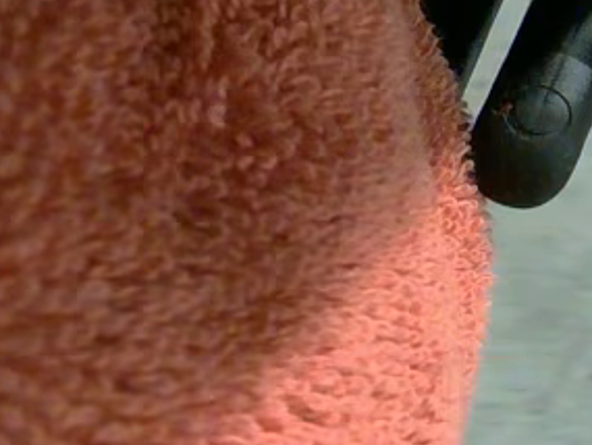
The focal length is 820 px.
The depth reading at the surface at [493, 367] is 18.3 inches.
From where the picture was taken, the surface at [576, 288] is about 18.3 inches away.
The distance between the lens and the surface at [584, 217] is 18.5 inches.
